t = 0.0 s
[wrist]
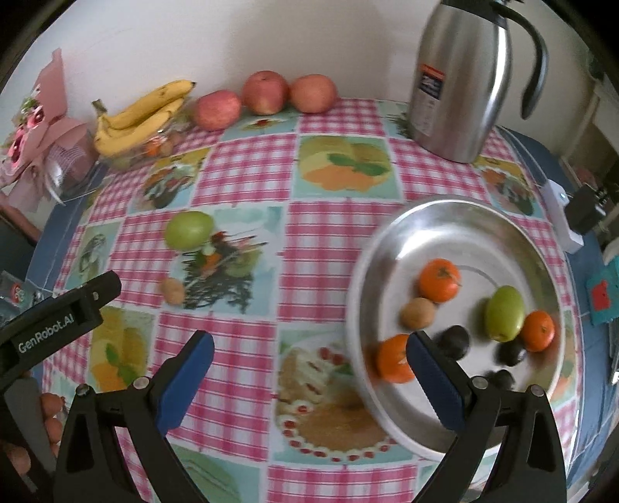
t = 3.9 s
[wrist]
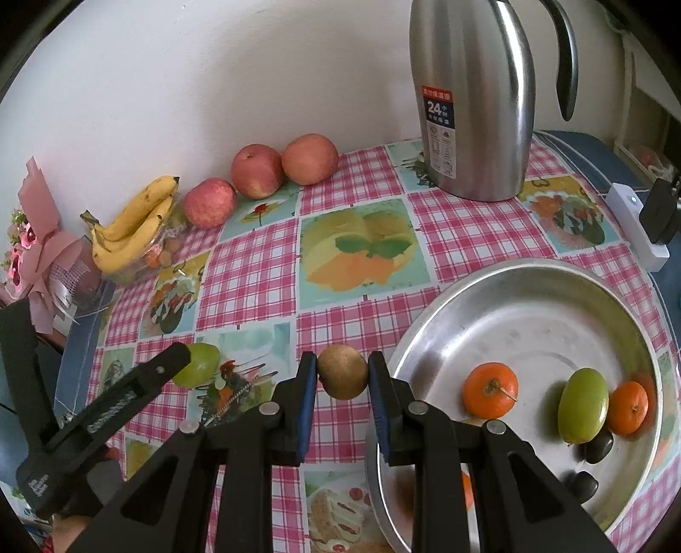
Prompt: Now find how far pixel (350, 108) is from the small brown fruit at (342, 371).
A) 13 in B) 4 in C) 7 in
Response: A

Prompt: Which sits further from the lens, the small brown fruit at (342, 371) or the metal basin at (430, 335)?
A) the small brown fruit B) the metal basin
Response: B

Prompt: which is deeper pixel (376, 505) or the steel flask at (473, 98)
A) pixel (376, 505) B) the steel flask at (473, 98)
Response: B

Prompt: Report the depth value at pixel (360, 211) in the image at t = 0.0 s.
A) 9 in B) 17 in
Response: A

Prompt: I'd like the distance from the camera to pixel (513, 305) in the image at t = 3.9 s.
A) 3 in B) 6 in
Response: B

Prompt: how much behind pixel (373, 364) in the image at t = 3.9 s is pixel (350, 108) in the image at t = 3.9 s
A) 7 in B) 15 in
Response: A

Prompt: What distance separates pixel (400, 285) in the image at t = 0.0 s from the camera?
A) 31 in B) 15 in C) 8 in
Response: C

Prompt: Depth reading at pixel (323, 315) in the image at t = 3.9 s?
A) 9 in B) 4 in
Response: A

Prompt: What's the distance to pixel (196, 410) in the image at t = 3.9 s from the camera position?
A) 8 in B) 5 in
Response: A

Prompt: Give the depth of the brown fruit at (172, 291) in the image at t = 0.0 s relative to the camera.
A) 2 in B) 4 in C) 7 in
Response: C

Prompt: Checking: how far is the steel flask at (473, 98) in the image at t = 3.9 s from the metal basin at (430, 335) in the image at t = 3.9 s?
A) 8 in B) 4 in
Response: A

